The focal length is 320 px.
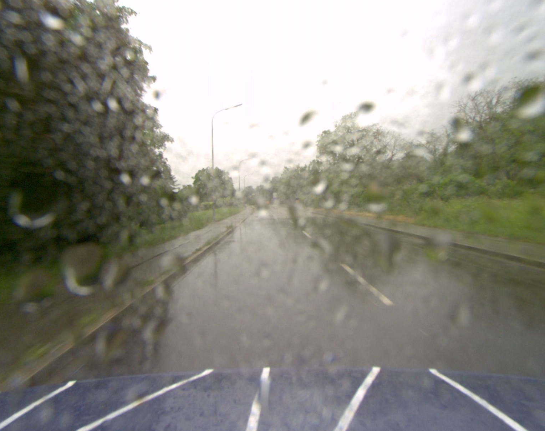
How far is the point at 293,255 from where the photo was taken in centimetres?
996

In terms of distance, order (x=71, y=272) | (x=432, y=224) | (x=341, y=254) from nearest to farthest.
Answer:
(x=71, y=272), (x=341, y=254), (x=432, y=224)

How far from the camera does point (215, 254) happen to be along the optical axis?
11888 millimetres

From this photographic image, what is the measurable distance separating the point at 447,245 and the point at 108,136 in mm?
9831

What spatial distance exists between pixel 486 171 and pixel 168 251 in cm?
6570

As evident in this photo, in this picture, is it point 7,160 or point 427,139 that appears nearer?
point 7,160

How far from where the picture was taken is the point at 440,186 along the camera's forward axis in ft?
69.4

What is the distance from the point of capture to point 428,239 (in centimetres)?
1174

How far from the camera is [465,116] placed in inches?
1906

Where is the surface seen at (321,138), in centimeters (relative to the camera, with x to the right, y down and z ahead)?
(1149, -1805, 7605)

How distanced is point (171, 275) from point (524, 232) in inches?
419

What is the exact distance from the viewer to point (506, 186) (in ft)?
61.5

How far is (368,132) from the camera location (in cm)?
7646

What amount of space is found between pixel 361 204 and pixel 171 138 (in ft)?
66.7

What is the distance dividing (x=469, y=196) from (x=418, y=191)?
220 inches

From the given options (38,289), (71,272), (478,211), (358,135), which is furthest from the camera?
(358,135)

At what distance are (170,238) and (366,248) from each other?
763 cm

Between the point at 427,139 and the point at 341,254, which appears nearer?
the point at 341,254

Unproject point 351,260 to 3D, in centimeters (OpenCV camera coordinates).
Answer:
(218, 123, 902)

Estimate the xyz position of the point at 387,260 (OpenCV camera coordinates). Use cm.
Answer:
(310, 120, 883)

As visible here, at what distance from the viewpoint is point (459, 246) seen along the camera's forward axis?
994 centimetres

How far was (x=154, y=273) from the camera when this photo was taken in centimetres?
736
